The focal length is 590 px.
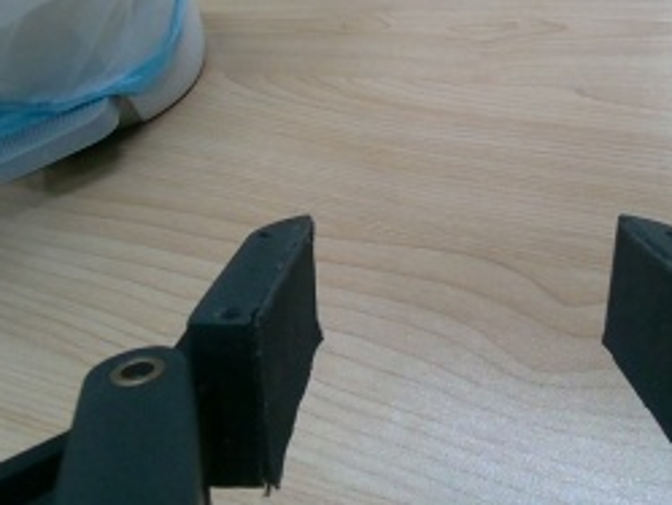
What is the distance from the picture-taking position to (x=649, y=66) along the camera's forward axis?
0.24m

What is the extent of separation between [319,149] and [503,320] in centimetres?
12.7

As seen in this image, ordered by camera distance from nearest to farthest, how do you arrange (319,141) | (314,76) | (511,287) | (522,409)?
(522,409) → (511,287) → (319,141) → (314,76)

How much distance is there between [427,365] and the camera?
18.7cm

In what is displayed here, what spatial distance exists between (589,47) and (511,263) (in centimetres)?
13.2

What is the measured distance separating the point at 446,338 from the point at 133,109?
0.22 metres

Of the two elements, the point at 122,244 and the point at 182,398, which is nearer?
the point at 182,398

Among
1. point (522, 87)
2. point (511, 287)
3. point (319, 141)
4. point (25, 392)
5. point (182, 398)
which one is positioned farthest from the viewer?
point (319, 141)

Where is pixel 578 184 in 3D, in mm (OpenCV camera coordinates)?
(92, -26, 211)

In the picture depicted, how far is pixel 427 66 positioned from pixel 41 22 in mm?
176

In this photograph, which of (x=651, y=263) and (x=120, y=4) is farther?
(x=120, y=4)

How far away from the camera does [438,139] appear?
0.830 feet

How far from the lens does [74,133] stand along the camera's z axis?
296 mm

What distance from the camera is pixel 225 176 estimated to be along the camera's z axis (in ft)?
0.93

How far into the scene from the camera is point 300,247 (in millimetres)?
96

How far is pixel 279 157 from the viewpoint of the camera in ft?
0.92

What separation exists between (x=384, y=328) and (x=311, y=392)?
3.2 cm

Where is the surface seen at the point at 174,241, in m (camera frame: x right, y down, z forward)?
(-0.069, -0.005, 0.265)

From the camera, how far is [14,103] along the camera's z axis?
30.0 cm

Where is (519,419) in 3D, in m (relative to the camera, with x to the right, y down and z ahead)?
(0.053, 0.048, 0.166)

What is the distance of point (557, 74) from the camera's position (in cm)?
25.6

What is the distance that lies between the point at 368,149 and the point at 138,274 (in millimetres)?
111
